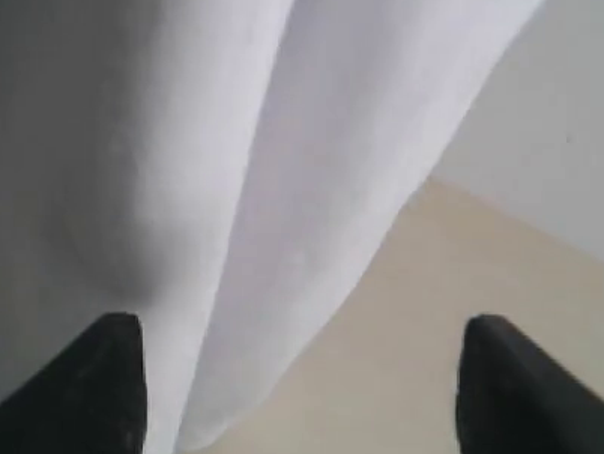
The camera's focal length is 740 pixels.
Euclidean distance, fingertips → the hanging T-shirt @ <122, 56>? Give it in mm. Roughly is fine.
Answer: 57
